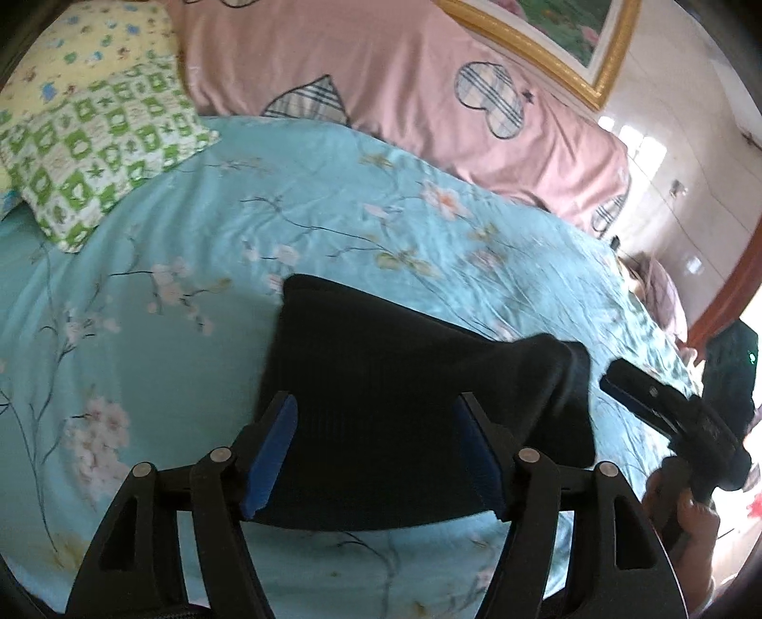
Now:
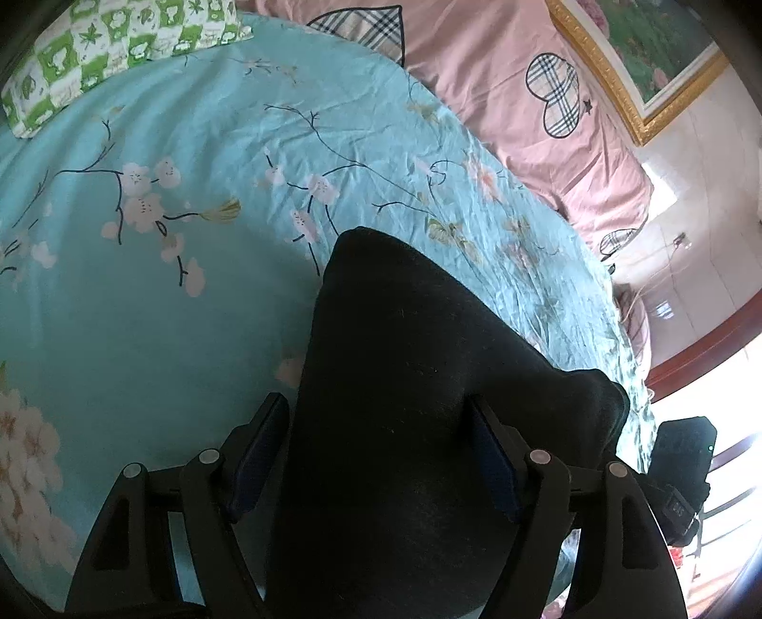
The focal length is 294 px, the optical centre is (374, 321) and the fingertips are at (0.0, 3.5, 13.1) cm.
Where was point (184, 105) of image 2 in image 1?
[182, 215]
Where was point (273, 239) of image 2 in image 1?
[255, 296]
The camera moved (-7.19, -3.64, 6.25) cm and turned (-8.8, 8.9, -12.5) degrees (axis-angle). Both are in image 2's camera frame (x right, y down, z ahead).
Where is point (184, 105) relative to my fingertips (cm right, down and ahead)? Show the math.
Match in image 1: (182, 215)
Lens distortion: too large to triangulate
Depth by eye ~ 14.6 cm
Right of the camera ~ -14.9 cm
Down from the camera ~ -16.9 cm
From the fingertips = (right, down, depth) - fingertips = (-14.9, -16.9, 14.6) - (0.0, 3.5, 13.1) = (-14.9, -20.4, 1.5) cm
Between the fingers? no
